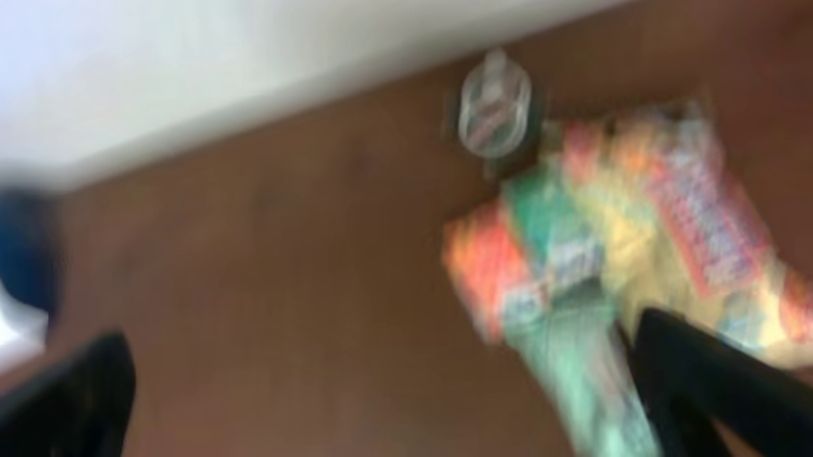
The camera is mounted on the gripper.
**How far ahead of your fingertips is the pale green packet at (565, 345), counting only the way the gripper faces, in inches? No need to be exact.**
8 inches ahead.

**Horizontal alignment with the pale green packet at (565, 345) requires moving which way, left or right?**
Pretty sure it's right.

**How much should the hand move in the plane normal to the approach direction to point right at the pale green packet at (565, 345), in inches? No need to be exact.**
Move the gripper 5 inches to the right and 7 inches down.

